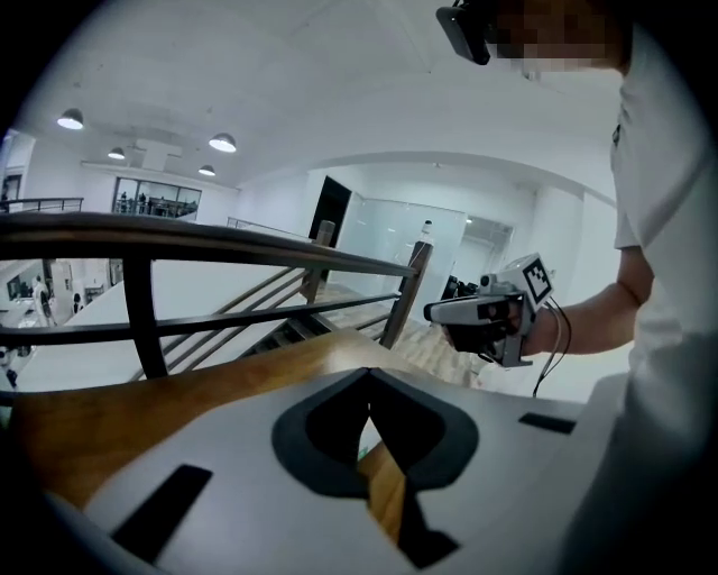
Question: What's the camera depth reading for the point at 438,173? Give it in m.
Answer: 2.98 m

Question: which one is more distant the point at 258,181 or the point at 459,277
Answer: the point at 459,277

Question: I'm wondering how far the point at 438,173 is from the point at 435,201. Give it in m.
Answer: 0.65 m

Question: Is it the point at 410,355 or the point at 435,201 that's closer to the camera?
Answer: the point at 410,355

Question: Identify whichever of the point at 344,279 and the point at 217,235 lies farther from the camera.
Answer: the point at 344,279

